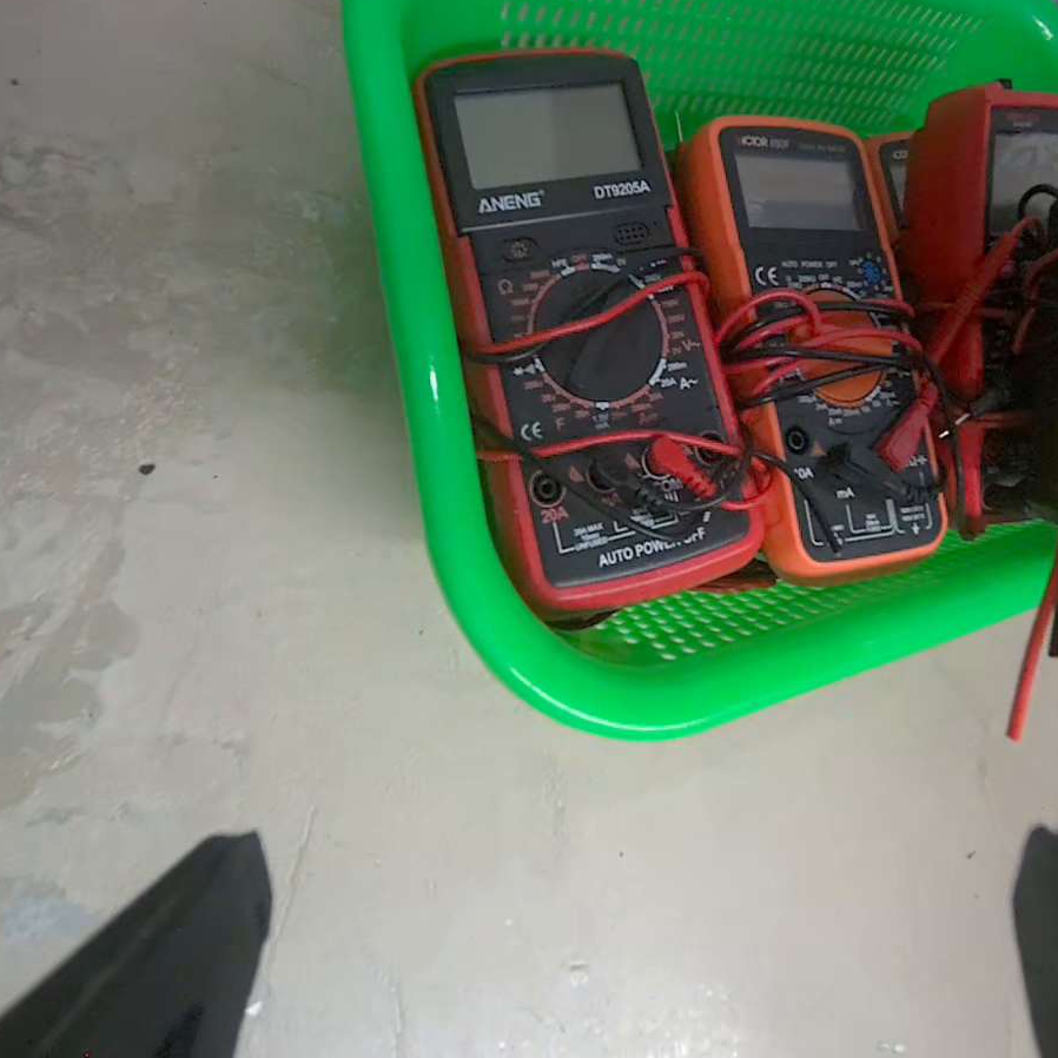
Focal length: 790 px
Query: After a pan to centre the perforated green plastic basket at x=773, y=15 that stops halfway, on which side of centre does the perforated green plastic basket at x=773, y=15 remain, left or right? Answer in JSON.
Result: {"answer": "right"}
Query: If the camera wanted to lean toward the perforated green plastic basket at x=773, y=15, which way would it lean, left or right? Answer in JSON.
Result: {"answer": "right"}
